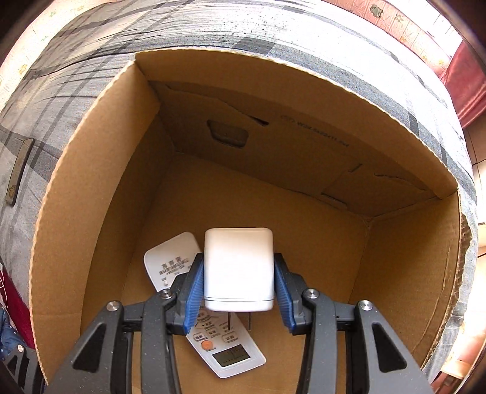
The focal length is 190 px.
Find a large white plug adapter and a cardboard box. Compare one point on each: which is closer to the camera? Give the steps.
Large white plug adapter: pixel (238, 256), depth ≈ 10.0 cm
Cardboard box: pixel (194, 141), depth ≈ 14.3 cm
Depths: 10.0 < 14.3
Answer: large white plug adapter
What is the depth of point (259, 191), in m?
0.164
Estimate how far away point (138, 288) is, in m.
0.143
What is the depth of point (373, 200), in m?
0.126
